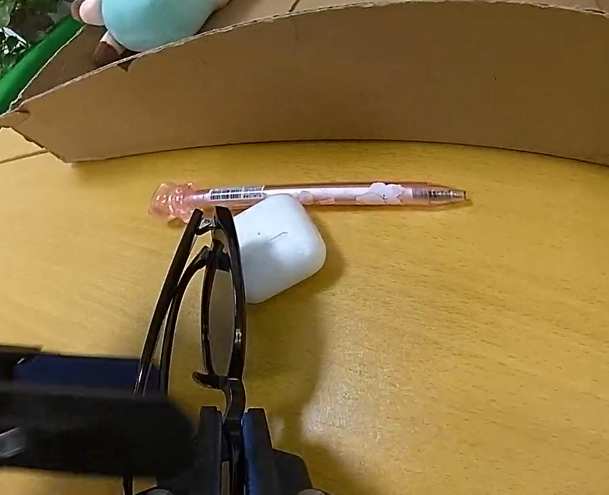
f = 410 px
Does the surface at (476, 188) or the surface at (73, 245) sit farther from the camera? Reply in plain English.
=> The surface at (73, 245), it's more distant.
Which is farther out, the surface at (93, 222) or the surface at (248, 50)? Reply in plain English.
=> The surface at (93, 222) is the more distant one.
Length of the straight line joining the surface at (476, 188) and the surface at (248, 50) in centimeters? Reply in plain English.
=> Close to 12.6 cm.
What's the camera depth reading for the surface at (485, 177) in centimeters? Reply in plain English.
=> I'd estimate 19.1 cm.
